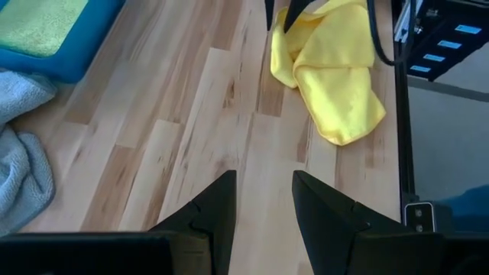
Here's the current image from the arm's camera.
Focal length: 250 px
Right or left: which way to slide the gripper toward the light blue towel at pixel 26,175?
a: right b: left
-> b
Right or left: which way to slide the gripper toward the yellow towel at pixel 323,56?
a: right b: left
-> a
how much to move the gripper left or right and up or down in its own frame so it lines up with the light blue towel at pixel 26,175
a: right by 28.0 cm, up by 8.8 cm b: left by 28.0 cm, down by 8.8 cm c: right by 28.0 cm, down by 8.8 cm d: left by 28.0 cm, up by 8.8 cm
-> b
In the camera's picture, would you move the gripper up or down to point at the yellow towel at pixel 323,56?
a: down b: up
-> b
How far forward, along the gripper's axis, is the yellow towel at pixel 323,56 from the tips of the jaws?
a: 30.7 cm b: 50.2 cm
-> a
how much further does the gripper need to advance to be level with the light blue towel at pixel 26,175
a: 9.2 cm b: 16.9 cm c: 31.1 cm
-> b
